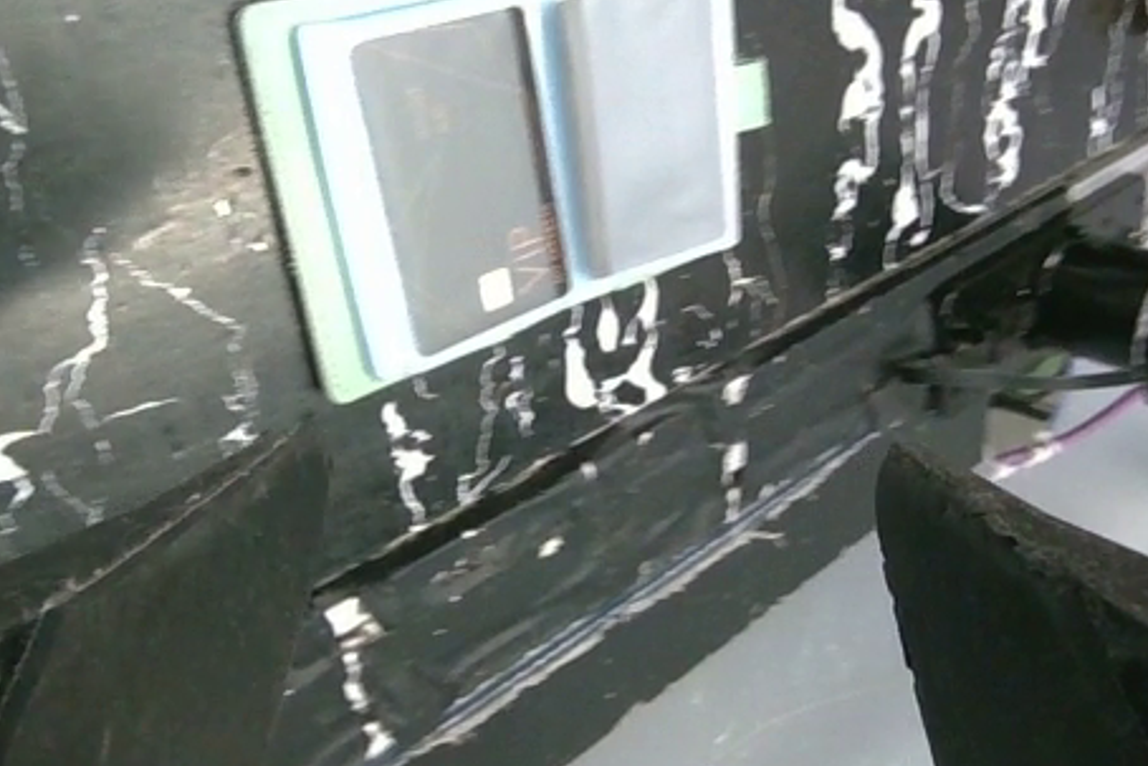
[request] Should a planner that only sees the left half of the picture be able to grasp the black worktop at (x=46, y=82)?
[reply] Yes
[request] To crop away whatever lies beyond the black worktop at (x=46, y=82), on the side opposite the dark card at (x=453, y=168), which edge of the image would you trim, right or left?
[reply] Left
